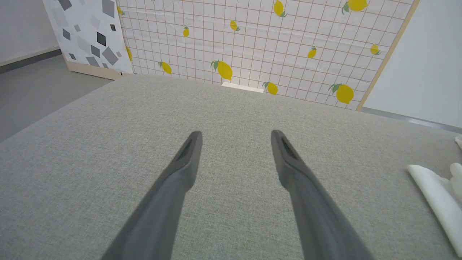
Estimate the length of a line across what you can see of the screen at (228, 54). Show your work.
Physical size ≈ 123.4 cm
Edges: (132, 54), (385, 54)
Apparent size = 385 - 132 = 253 px
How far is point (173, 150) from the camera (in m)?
0.23
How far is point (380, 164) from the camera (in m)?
0.24
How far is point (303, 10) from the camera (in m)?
0.69
